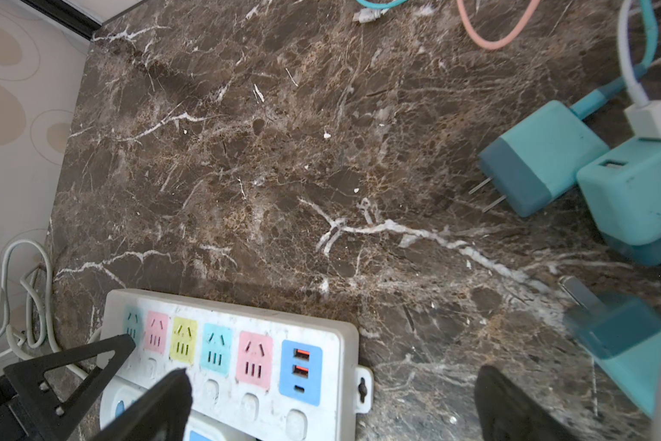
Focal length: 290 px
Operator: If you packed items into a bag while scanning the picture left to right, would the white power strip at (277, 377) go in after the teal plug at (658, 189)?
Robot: no
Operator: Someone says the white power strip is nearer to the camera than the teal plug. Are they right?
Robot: no
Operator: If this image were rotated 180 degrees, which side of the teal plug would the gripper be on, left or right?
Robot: right
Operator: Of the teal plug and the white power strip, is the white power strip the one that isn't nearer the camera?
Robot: yes
